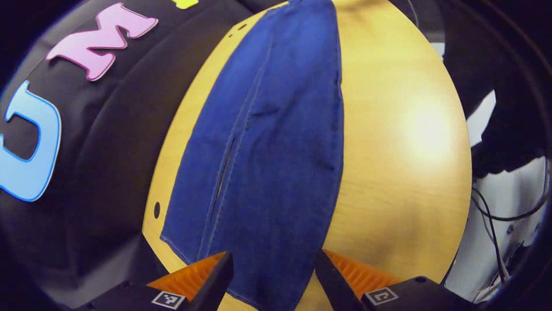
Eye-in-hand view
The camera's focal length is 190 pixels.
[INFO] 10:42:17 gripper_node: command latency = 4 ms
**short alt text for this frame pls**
Gripper view of fabric on a table

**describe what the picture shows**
A fisheye view past two orange and black gripper fingers shows dark blue cloth on a yellowish wooden table, with colourful letters on a black surface to the left.

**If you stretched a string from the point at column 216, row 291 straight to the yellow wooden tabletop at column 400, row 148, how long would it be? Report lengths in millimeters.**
212mm

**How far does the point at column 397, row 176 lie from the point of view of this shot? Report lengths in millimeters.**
155mm

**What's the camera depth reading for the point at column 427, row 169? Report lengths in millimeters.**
137mm

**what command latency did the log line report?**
4 ms

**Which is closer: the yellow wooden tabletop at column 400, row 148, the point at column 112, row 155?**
the yellow wooden tabletop at column 400, row 148

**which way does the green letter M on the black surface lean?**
The letter M is pink, not green.

